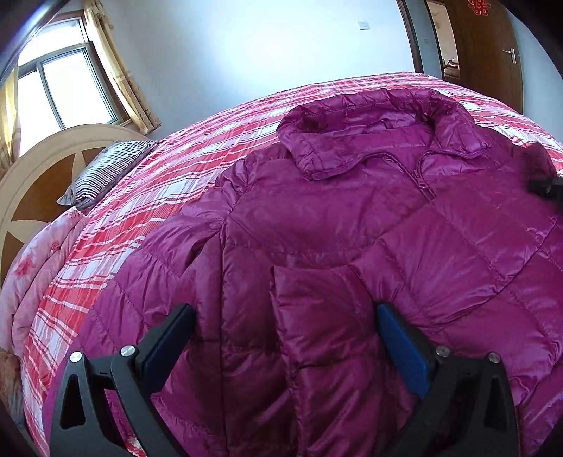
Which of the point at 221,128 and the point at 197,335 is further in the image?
the point at 221,128

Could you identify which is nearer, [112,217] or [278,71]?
[112,217]

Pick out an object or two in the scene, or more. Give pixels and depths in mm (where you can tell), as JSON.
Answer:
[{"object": "pink quilt", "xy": [39, 267]}, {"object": "magenta puffer jacket", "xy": [334, 218], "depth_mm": 134}, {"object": "striped pillow", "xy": [106, 172], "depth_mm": 721}, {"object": "round headboard", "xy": [39, 183]}]

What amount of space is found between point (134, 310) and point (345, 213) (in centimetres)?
17.5

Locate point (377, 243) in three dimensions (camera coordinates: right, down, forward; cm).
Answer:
(5.1, 0.0, 11.1)

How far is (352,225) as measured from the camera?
0.127 m

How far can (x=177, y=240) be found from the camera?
0.509 ft

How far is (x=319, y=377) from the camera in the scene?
7.2 centimetres

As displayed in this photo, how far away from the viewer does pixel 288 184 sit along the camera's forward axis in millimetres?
180

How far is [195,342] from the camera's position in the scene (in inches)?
3.63

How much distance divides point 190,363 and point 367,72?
2213 millimetres

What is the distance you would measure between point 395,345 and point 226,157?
0.383m

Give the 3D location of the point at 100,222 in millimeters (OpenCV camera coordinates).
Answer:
(-496, -54, 428)

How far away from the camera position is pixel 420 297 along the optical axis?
0.084 m

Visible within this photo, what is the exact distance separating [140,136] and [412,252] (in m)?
1.809

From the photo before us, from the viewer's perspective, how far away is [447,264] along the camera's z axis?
0.089m

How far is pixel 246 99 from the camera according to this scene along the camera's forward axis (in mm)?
1628

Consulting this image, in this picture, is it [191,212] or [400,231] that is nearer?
[400,231]
